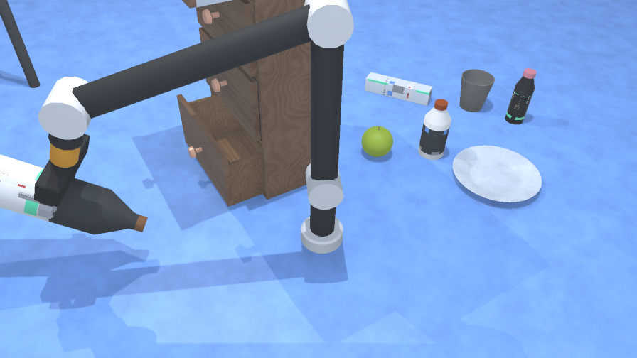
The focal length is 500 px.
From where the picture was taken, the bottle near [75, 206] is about 879 millimeters away.
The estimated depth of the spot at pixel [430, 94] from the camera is 1423 millimeters.
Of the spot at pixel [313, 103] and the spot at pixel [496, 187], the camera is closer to the spot at pixel [313, 103].
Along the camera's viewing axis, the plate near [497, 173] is 1207 millimeters out.
